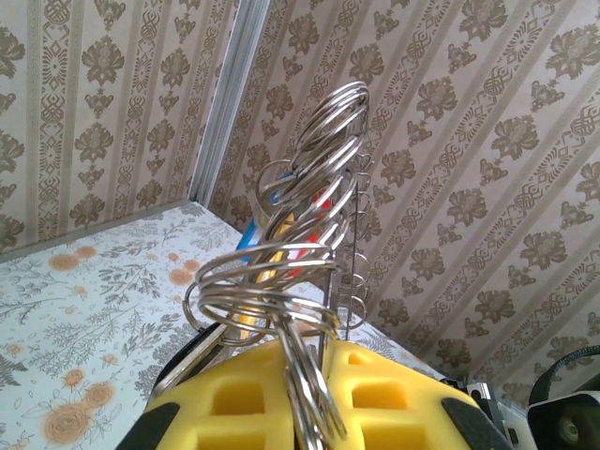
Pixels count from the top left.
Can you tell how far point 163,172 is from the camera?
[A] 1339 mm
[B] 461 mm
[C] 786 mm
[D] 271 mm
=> [C] 786 mm
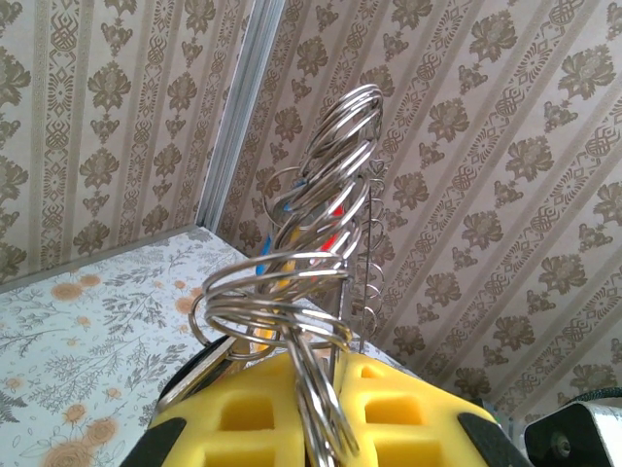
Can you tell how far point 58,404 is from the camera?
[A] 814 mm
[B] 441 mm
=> [B] 441 mm
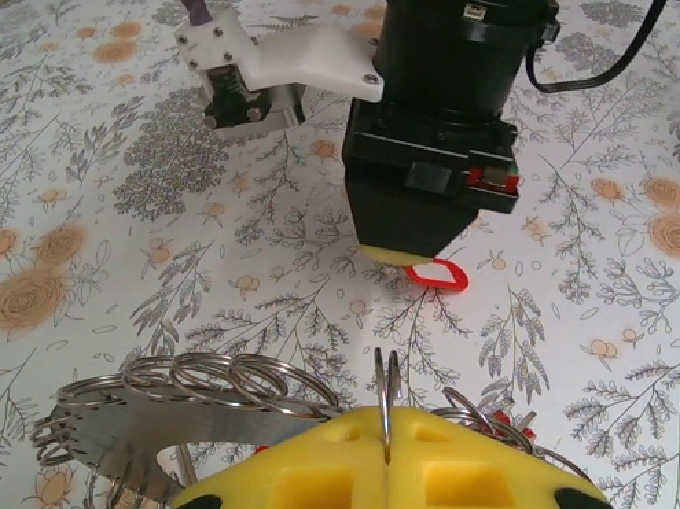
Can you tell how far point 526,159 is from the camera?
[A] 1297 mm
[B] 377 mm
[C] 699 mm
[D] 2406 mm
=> [B] 377 mm
